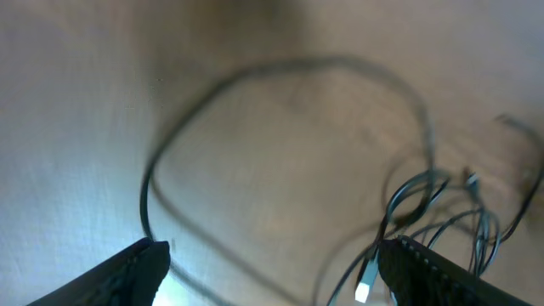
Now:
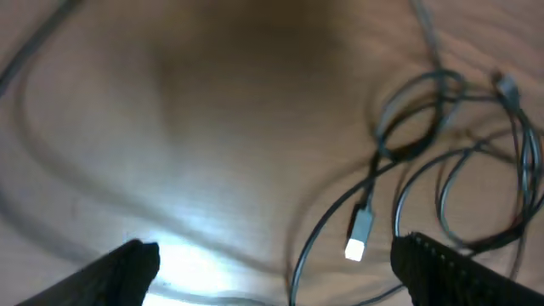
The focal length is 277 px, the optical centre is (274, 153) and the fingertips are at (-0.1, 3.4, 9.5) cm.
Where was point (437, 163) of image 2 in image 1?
[421, 233]
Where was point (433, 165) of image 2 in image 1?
[419, 234]
